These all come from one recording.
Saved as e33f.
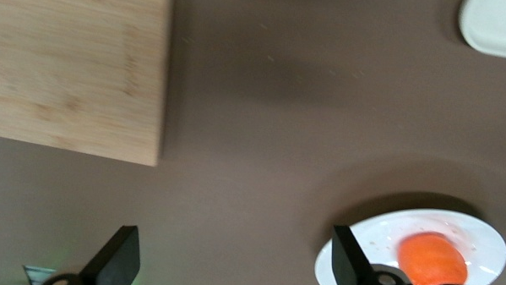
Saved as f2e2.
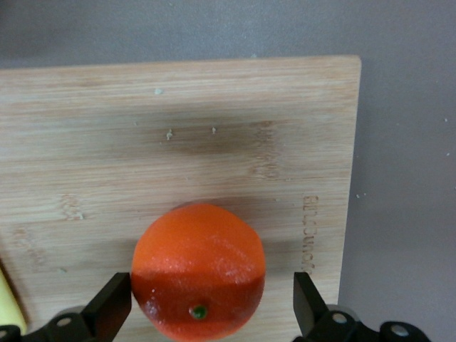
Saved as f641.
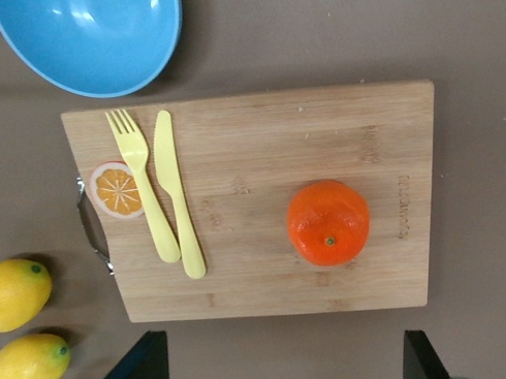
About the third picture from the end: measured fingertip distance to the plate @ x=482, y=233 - 13.8 inches
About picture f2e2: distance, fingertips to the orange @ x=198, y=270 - 1.5 inches
